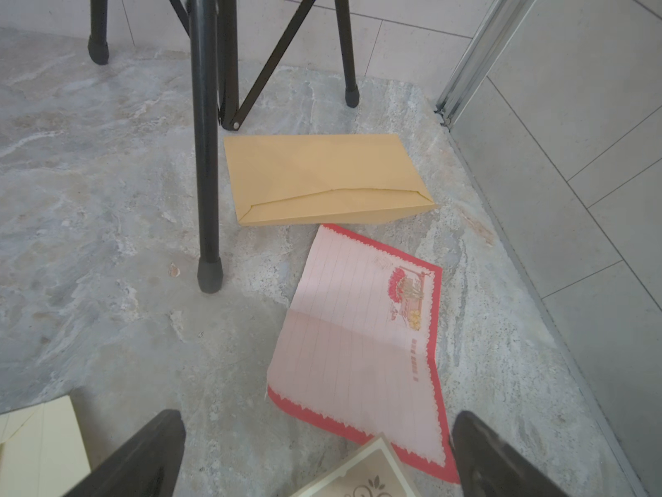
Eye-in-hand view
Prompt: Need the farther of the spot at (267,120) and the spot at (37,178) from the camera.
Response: the spot at (267,120)

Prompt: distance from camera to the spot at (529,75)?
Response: about 34.3 centimeters

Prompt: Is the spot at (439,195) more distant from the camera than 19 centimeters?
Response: yes

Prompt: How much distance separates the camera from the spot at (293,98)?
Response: about 38.0 centimeters

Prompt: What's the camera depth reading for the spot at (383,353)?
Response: about 22.5 centimeters

